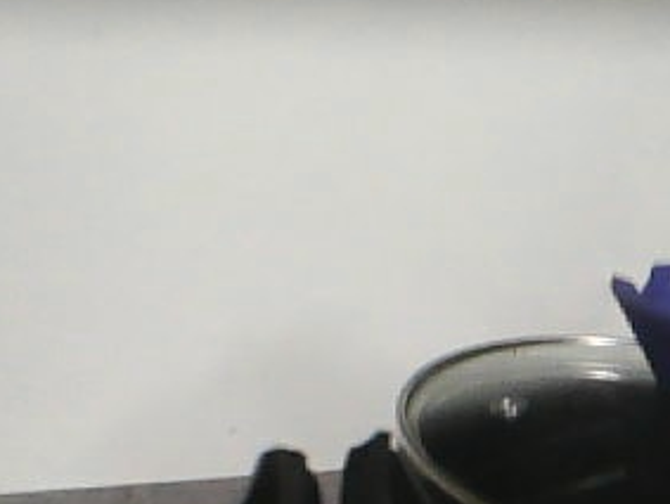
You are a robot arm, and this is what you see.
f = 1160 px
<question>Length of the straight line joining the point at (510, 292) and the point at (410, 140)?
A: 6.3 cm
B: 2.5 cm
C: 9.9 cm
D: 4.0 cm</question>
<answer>C</answer>
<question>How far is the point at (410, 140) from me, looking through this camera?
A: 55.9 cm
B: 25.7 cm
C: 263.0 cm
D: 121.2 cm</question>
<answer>A</answer>
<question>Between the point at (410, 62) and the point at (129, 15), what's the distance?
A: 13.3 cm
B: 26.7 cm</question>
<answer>A</answer>
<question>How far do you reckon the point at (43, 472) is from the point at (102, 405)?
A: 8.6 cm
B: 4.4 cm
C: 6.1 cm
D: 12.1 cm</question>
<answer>B</answer>
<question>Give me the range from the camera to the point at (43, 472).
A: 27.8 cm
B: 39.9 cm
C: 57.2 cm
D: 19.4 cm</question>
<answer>C</answer>
